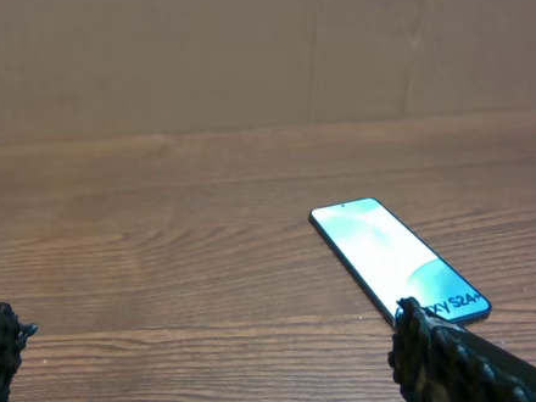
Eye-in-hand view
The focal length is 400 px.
Please report the distance between the fingertips and the phone located at (397, 268). A rough figure will do. -> 28 centimeters.
